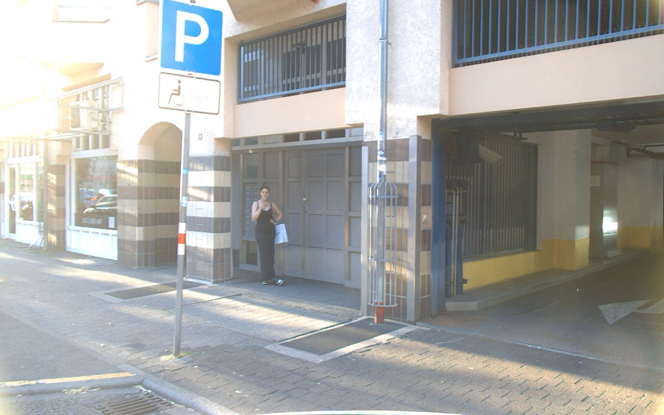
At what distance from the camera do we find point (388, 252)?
21.2 ft

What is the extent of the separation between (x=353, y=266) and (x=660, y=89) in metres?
5.18

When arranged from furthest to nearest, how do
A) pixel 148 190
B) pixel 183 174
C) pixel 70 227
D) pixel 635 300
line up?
pixel 70 227, pixel 183 174, pixel 148 190, pixel 635 300

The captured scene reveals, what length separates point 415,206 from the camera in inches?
250

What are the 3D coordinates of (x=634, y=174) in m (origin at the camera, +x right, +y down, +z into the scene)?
(7.06, -0.66, 13.27)

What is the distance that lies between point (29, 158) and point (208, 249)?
29.1 feet

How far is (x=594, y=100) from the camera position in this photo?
524 centimetres

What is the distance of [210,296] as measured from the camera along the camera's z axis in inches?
323

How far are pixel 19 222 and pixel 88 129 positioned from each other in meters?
6.25

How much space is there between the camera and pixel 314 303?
7.62 meters

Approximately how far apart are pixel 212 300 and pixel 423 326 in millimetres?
3196

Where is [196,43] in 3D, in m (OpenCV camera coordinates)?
(-1.27, -1.38, 5.04)

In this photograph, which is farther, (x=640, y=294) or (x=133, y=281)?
(x=133, y=281)

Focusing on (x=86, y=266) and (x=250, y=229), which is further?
(x=86, y=266)

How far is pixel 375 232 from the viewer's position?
671cm

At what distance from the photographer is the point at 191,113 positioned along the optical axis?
5.10 m

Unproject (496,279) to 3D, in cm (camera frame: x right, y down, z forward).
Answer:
(240, 108, 844)

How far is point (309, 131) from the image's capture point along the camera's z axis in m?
7.87

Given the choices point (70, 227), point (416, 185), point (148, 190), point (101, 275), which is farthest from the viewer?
point (70, 227)

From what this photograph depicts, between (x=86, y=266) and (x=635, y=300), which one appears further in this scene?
(x=86, y=266)

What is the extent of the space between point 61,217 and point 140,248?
3965mm

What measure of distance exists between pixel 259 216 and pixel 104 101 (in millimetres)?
5659

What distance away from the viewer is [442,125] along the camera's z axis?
21.7ft
